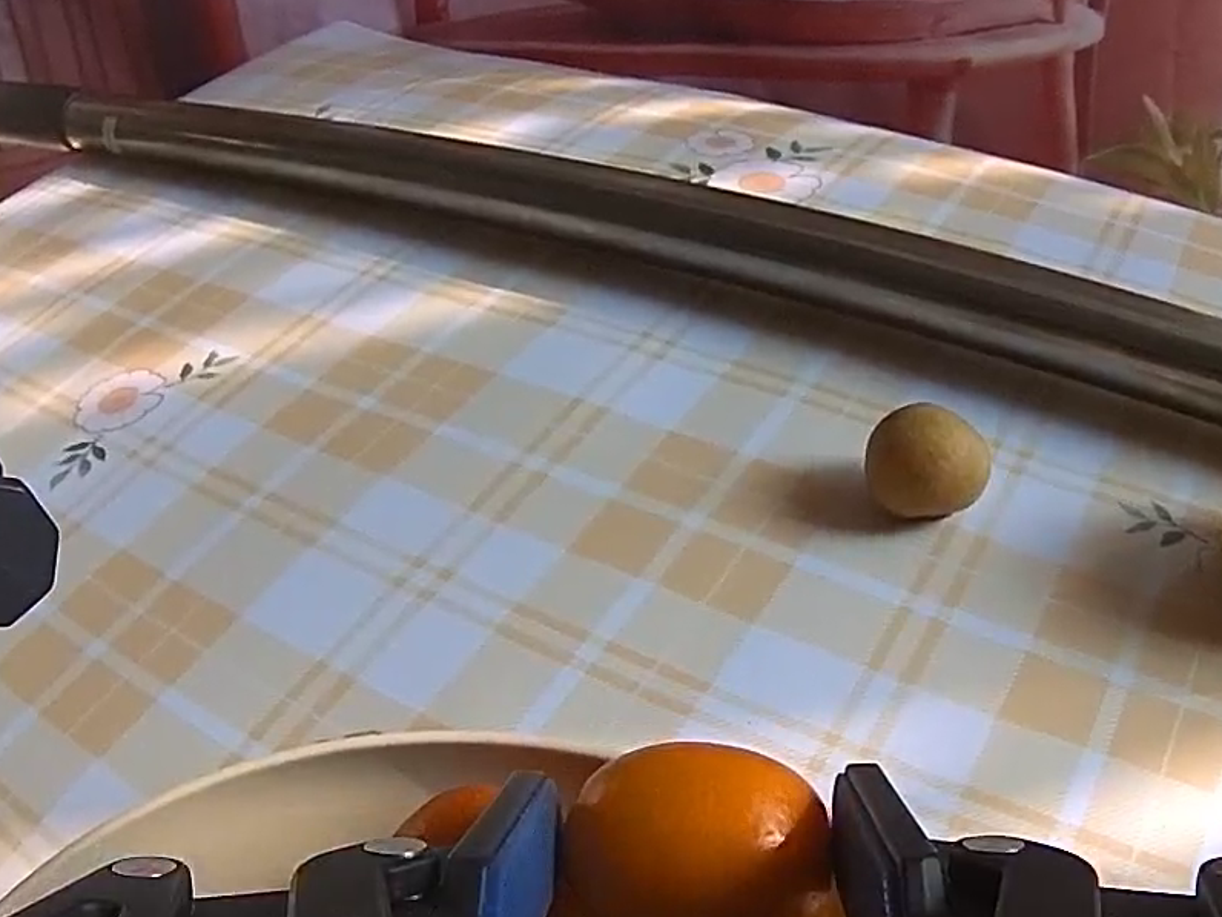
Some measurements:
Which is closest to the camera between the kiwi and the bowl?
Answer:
the bowl
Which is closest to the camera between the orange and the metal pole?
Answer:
the orange
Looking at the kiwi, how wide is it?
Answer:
3.1 cm
